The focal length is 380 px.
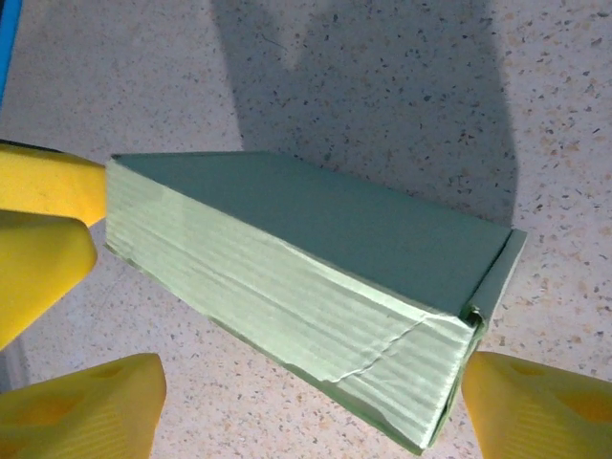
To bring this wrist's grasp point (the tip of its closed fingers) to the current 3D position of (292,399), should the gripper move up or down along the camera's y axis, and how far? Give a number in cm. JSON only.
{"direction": "down", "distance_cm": 6.6}

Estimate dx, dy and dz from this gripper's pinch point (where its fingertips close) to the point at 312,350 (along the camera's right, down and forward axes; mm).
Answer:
(0, -2, 10)

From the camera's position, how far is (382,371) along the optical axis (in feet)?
0.31

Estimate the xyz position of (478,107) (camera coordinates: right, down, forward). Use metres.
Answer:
(0.084, -0.062, 0.182)

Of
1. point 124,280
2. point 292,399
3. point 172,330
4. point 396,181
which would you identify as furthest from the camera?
point 124,280

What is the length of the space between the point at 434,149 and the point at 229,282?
0.13 m

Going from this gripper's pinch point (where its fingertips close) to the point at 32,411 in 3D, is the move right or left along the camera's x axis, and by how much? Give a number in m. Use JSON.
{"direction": "left", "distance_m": 0.053}

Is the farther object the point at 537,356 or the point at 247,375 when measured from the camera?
the point at 247,375

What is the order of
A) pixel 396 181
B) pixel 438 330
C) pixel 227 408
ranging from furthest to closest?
pixel 227 408 > pixel 396 181 > pixel 438 330

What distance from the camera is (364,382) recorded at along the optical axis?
0.10 m

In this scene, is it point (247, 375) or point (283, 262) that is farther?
point (247, 375)

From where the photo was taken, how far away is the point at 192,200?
4.83 inches

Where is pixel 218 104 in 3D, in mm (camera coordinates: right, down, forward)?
(-64, -93, 269)

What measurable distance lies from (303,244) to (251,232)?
1.7 centimetres

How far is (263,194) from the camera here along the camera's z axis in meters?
0.14

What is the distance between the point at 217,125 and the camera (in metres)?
0.27

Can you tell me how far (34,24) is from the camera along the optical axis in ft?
1.36

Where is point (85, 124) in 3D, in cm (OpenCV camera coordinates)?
(-21.2, -10.4, 35.5)

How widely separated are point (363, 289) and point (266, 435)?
18.8 centimetres

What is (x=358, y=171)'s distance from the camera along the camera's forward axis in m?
0.21

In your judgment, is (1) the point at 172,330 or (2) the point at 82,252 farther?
(1) the point at 172,330

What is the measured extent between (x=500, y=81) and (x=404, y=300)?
0.14 m

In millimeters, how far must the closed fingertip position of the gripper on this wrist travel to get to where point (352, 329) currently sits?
14

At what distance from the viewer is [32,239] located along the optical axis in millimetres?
91

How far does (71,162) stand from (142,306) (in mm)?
173

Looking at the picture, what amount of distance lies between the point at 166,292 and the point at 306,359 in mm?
213

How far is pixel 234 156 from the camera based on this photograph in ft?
0.63
